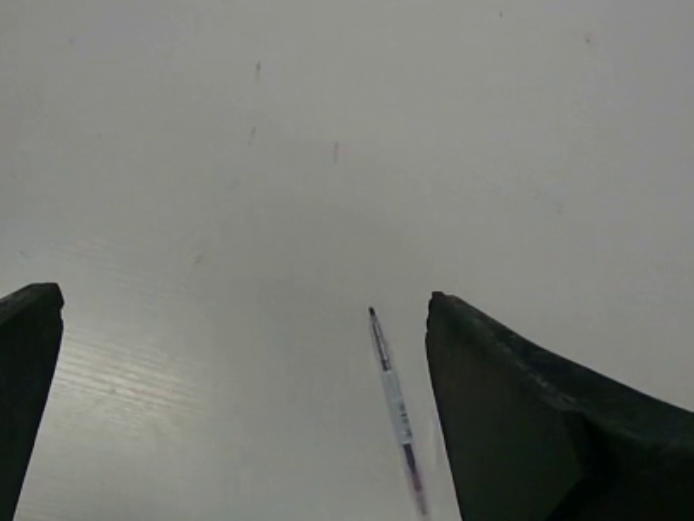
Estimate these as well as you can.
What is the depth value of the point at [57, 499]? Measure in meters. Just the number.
0.389

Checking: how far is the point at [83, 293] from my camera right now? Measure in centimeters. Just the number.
42.6

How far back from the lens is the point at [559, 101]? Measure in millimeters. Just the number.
577

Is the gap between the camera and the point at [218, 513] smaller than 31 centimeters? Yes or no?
No.

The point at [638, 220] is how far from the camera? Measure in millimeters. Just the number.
563

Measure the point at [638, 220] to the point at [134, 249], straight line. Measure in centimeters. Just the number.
39.3

